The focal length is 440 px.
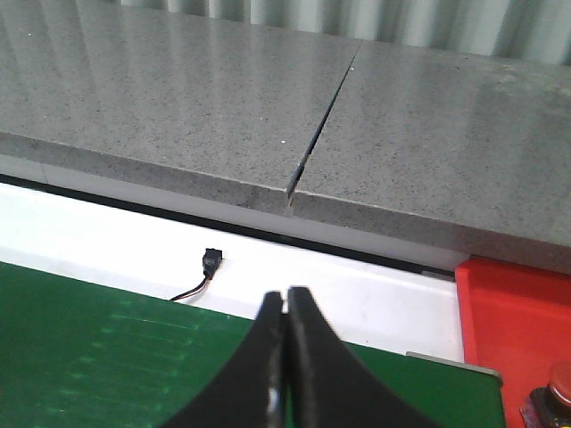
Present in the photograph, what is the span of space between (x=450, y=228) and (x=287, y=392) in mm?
441

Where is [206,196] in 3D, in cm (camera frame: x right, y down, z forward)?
(-9.6, -0.9, 55.2)

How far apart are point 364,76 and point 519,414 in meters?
0.60

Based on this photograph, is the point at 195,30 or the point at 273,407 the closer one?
the point at 273,407

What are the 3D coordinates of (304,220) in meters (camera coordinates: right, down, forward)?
(0.028, 0.021, 0.552)

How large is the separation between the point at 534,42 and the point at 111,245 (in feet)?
3.06

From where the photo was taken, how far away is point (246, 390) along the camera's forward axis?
70mm

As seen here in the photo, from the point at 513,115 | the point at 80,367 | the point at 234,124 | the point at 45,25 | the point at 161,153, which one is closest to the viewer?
the point at 80,367

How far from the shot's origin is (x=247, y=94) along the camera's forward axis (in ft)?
2.37

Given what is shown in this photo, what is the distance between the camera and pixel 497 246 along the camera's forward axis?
0.49m

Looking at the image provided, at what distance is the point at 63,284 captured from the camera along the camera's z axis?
16.38 inches

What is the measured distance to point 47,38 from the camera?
0.88 metres

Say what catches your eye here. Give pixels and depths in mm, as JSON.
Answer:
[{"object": "red tray", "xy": [508, 312], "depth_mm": 509}, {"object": "red button", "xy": [561, 382], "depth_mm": 359}]

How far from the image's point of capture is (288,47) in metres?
0.92

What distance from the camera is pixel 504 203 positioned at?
518 mm

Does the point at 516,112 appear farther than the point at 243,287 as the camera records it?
Yes

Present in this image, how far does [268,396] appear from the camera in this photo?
0.222ft

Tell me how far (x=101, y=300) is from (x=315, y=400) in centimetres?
38.1
